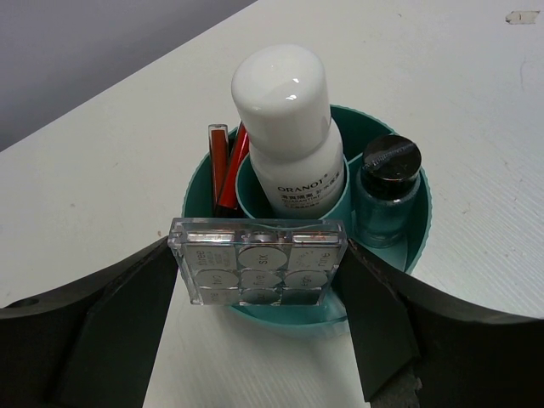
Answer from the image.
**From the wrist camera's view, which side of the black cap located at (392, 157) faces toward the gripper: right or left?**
left

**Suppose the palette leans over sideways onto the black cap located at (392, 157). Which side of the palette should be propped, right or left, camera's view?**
right

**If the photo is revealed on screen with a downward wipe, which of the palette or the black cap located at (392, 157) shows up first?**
the black cap

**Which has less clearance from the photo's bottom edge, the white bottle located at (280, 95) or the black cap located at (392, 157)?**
the black cap

